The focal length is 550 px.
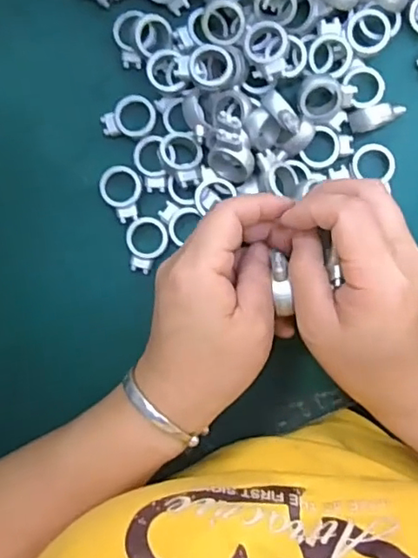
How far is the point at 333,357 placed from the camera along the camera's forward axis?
0.886ft

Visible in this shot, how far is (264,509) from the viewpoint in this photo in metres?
0.255

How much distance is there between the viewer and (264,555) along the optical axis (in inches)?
9.34

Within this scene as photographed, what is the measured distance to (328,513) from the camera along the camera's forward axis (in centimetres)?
25.8

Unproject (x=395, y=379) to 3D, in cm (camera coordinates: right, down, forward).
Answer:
(9.1, 4.8, 26.7)

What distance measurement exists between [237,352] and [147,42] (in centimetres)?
20.2

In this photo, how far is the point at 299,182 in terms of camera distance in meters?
0.326

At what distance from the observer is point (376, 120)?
0.318 meters

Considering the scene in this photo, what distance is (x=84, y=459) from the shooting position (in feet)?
0.924

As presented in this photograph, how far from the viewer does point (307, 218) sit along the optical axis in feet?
0.872

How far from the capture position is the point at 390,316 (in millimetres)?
251

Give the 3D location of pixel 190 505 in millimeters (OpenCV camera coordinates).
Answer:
(-7, 98, 252)

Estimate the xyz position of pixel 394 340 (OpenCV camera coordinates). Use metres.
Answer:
(0.088, 0.028, 0.258)
